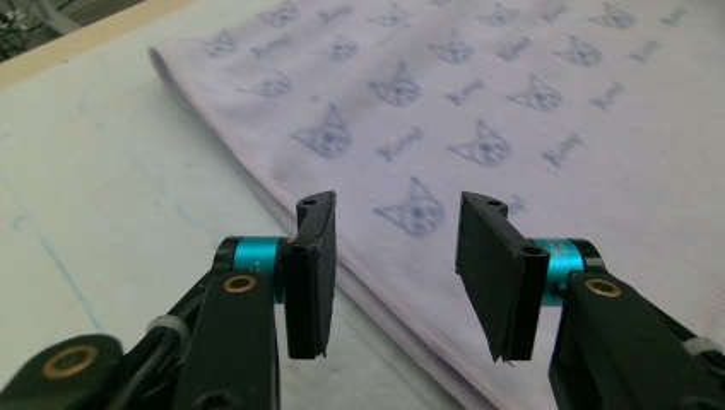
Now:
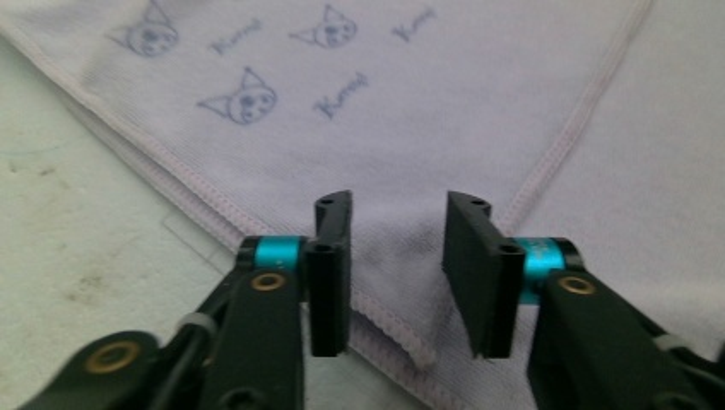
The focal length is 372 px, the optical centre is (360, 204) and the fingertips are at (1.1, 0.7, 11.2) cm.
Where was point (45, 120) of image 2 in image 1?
[237, 203]
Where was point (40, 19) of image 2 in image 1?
[239, 114]
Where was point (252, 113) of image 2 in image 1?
[421, 224]
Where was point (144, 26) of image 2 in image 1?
[324, 129]
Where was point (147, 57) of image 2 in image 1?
[327, 158]
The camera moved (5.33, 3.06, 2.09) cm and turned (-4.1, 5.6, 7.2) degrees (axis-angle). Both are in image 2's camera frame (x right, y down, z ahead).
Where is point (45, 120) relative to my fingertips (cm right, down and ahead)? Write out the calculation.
In image 1: (237, 203)
Lens distortion: small
With the camera's turn undone = (237, 203) rotated by (4.1, -5.6, -7.2) degrees = (194, 194)
Disparity in x = 194 - 45 = 149 px
Pixels from centre = 194 - 360 = -166 px
Depth = (focal length · move right - pixels from centre · move ahead) / disparity = (372 · 5.33 - (-166) · 2.09) / 149 = (1982.76 - (-346.94)) / 149 = 2329.7 / 149 = 15.6 cm
Right of the camera ≈ -13.4 cm
Down from the camera ≈ -3.6 cm
From the fingertips = (right, down, depth) - fingertips = (-13.4, -3.6, 15.6) - (1.1, 0.7, 11.2) = (-14.5, -4.3, 4.4) cm
If I closed now, would that point be between the fingertips? no
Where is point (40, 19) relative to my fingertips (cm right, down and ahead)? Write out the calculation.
In image 1: (239, 114)
Lens distortion: small
With the camera's turn undone = (239, 114) rotated by (4.1, -5.6, -7.2) degrees = (182, 100)
Disparity in x = 182 - 40 = 142 px
Pixels from centre = 182 - 360 = -178 px
Depth = (focal length · move right - pixels from centre · move ahead) / disparity = (372 · 5.33 - (-178) · 2.09) / 142 = (1982.76 - (-372.02)) / 142 = 2354.78 / 142 = 16.6 cm
Right of the camera ≈ -14.5 cm
Down from the camera ≈ -8.4 cm
From the fingertips = (right, down, depth) - fingertips = (-14.5, -8.4, 16.6) - (1.1, 0.7, 11.2) = (-15.6, -9.1, 5.4) cm
If I closed now, would that point be between the fingertips? no
